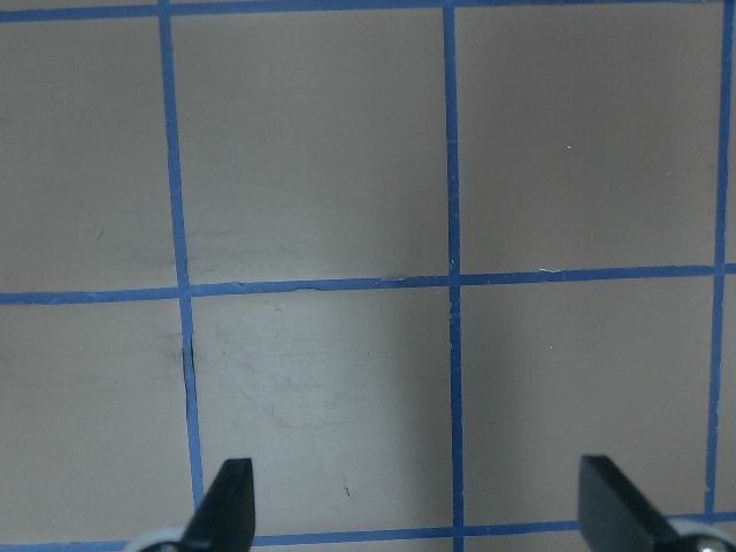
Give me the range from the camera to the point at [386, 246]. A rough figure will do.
The photo places the point at [386, 246] at a depth of 475 millimetres.

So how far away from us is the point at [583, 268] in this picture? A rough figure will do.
The distance from the camera to the point at [583, 268] is 481 millimetres.

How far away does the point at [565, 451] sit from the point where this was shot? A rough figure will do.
From the lens, the point at [565, 451] is about 499 millimetres away.

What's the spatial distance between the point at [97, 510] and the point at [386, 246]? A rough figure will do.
The actual distance between the point at [97, 510] and the point at [386, 246] is close to 365 millimetres.

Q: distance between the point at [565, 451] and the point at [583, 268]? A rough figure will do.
Straight-line distance, the point at [565, 451] to the point at [583, 268]: 173 millimetres.

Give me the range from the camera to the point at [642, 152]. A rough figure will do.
Judging by eye, the point at [642, 152] is 471 millimetres from the camera.

